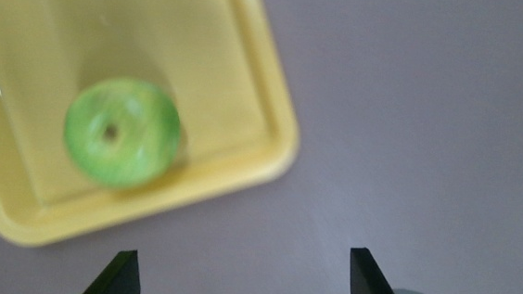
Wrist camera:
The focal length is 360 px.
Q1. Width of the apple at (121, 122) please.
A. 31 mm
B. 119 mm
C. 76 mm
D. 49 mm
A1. C. 76 mm

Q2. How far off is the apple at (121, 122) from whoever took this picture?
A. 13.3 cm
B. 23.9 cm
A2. B. 23.9 cm

